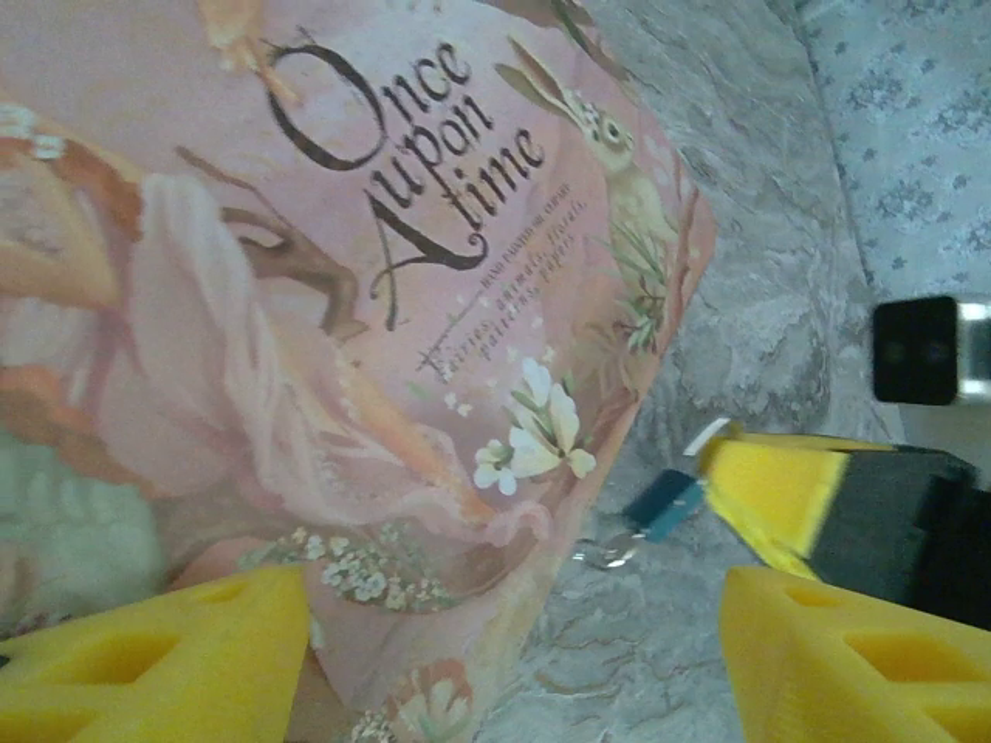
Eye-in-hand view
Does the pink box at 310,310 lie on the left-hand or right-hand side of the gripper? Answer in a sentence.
To line up with the pink box at 310,310, the gripper must shift left.
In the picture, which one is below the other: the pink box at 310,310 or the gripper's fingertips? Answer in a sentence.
In the picture, the gripper's fingertips are below the pink box at 310,310.
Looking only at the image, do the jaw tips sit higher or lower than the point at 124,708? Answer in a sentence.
In the image, the jaw tips appear higher than the point at 124,708.
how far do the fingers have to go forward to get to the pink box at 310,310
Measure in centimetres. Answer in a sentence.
Along the tool axis, the pink box at 310,310 sits beyond the tool tip by 4.0 centimetres.
